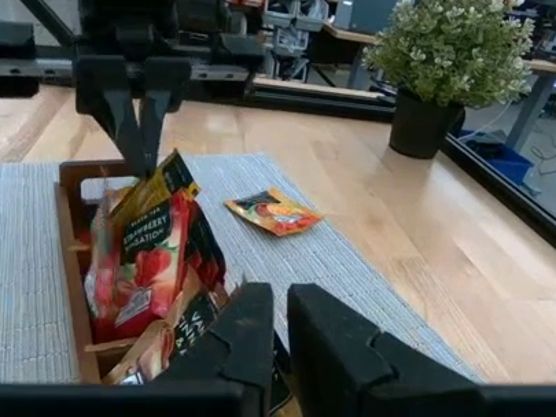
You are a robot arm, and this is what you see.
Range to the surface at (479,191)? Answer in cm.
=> 56.9
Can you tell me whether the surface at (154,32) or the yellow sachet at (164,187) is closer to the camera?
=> yellow sachet at (164,187)
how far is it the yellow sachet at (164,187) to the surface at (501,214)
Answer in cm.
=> 42.3
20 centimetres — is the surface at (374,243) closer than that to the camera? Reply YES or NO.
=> NO
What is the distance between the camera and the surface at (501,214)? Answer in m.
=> 0.521
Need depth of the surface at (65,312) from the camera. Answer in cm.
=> 26.9
